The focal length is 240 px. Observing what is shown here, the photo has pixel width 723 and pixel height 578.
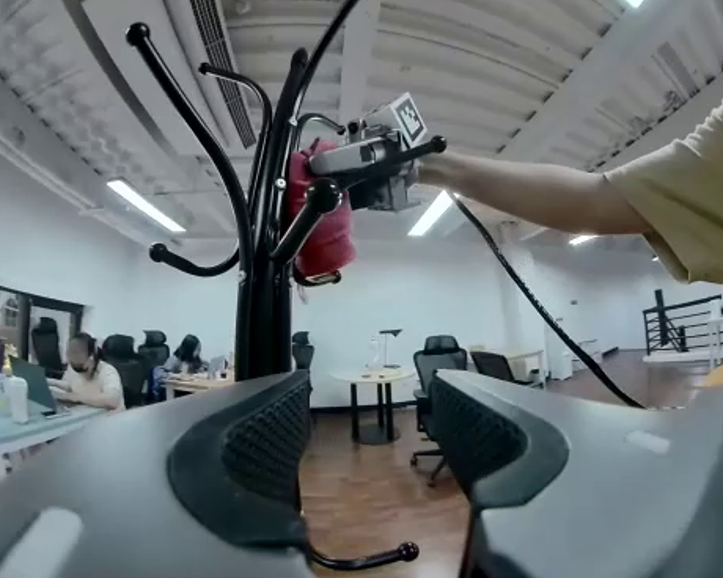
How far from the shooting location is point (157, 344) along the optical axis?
6.946 feet

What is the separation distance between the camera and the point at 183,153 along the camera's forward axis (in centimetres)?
151.0

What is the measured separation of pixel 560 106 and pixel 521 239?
283.7 centimetres

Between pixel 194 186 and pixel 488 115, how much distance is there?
2.926 metres

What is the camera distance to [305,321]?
3223mm

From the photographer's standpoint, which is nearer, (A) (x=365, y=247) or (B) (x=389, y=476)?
(B) (x=389, y=476)

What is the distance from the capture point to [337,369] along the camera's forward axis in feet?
10.428

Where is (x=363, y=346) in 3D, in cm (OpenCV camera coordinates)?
(3.0, 79.3, 325.0)

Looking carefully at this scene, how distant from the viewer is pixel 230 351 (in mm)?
3069

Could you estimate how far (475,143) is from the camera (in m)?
1.905

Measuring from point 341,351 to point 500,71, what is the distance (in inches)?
134.50

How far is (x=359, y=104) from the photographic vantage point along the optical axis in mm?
1278

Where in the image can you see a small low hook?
[365, 558]

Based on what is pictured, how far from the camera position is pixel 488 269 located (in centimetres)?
361.5

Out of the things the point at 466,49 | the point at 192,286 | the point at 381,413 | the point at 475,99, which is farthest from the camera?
the point at 192,286

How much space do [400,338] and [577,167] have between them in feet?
10.782

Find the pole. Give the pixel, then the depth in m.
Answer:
(261,322), 0.196 m

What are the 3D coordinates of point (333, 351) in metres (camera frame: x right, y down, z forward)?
(-0.374, 0.850, 3.206)

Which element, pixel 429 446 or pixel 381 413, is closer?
pixel 429 446
